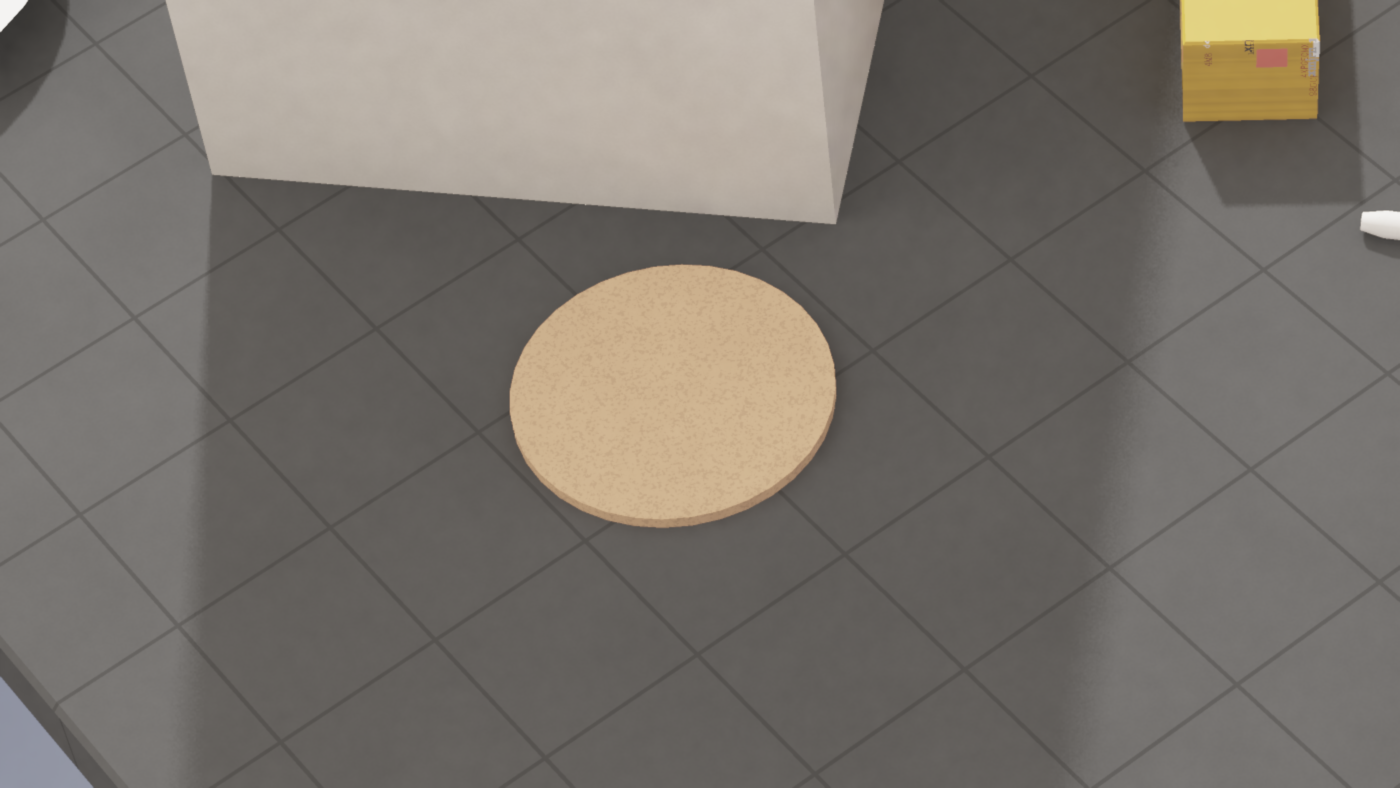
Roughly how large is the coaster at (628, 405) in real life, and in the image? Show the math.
True size: about 9.7 cm
Edges: (514, 430), (832, 361)
Size in the image = sqrt((832 - 514)^2 + (430 - 361)^2) = 325 px
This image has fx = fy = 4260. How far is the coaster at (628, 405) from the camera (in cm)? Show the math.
Depth = focal length * true size / size in the image = 4260 * 9.7 / 325 = 127.1 cm
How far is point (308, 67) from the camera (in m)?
1.297
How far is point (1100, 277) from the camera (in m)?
1.286
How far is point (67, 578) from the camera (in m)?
1.249
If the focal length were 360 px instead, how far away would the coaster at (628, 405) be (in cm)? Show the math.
Depth = focal length * true size / size in the image = 360 * 9.7 / 325 = 10.7 cm
